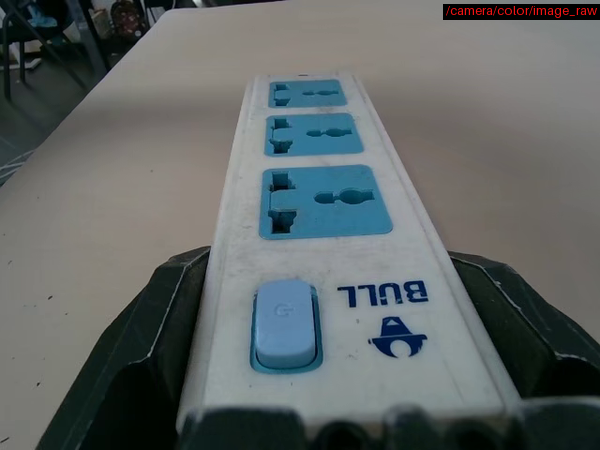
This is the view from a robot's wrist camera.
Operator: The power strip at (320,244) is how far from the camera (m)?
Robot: 0.086 m
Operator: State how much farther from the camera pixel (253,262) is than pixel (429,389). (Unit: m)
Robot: 0.020 m
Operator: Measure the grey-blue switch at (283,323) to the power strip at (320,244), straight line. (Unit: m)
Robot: 0.025 m
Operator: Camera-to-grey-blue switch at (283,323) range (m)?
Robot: 0.067 m
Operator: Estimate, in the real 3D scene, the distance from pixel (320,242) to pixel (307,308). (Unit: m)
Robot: 0.021 m
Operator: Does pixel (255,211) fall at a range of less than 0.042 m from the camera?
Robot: No
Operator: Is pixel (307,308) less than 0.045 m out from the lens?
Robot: No
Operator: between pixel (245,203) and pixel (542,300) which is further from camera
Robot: Pixel (245,203)
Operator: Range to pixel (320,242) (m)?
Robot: 0.087 m
